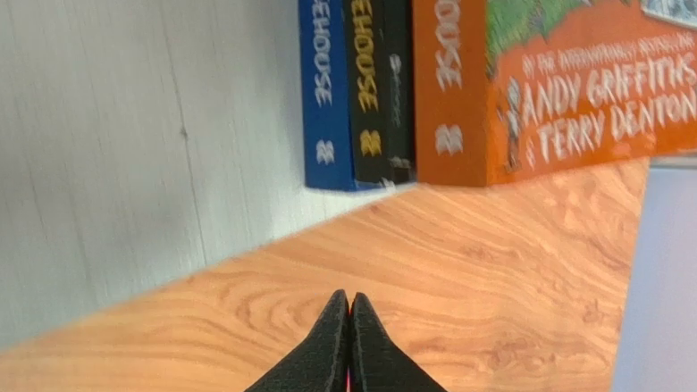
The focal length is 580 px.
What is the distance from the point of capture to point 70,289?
144mm

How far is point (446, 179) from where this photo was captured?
15.6cm

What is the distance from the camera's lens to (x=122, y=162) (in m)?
0.154

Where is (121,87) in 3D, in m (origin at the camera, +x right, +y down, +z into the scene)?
(-0.059, -0.028, 0.152)

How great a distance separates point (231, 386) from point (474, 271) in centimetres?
23.8

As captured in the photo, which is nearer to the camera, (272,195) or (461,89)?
(461,89)

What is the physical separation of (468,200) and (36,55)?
0.340 meters

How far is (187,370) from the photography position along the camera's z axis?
0.248 meters

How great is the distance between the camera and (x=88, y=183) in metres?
0.147

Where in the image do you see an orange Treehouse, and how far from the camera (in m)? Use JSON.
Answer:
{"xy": [576, 41], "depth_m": 0.157}

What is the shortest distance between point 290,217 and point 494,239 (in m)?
0.304

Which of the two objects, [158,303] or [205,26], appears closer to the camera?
[205,26]

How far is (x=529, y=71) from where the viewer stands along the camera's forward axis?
150 millimetres

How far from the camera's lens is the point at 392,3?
17.0 centimetres

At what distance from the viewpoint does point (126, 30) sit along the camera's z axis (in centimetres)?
15.3

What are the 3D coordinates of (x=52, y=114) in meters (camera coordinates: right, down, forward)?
(-0.070, -0.019, 0.139)

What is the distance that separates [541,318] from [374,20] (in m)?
0.466
